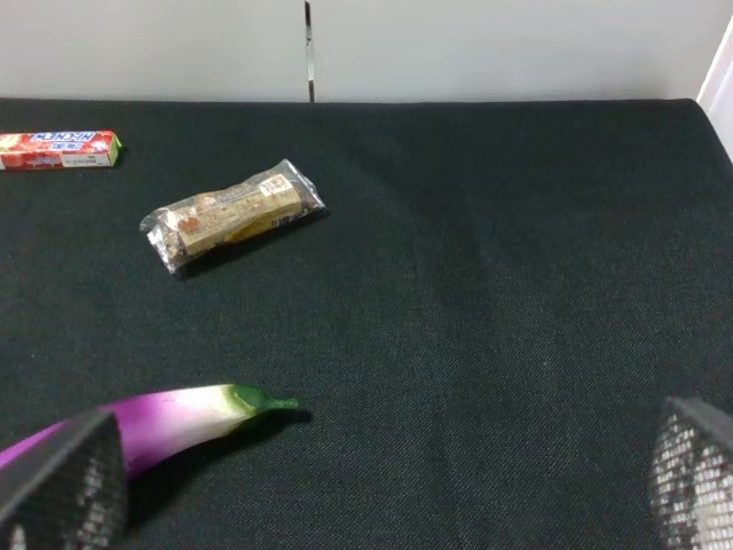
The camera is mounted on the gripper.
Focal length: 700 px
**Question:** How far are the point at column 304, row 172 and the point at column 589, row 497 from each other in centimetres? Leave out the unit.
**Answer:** 33.4

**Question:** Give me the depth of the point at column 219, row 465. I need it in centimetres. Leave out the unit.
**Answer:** 40.0

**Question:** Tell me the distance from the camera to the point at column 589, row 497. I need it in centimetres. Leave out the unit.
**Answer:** 39.2

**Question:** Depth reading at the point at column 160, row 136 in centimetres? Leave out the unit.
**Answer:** 60.9

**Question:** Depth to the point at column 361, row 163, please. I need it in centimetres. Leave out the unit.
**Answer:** 59.3

